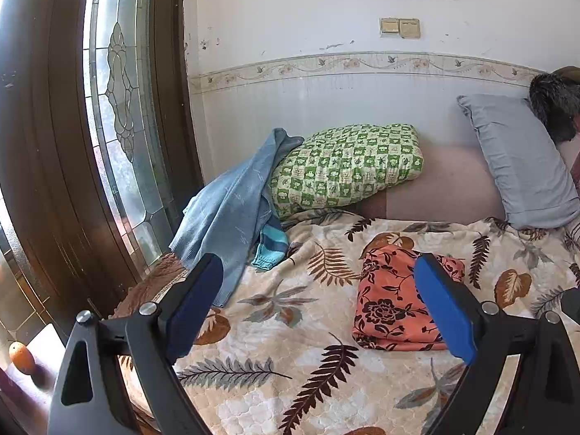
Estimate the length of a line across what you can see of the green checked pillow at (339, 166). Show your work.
Real size ≈ 49.8 cm
Opposite edges: (270, 186), (418, 144)
Size in pixels = √((418 − 270)² + (186 − 144)²) = 154 px
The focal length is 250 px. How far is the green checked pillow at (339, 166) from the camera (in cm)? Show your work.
Distance from the camera = focal length × real size ÷ size in pixels = 250 × 49.8 ÷ 154 = 80.8 cm
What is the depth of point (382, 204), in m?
0.837
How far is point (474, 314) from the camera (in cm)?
6.6
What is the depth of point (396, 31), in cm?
89.0
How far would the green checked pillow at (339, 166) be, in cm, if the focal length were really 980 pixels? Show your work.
Distance from the camera = focal length × real size ÷ size in pixels = 980 × 49.8 ÷ 154 = 316.9 cm
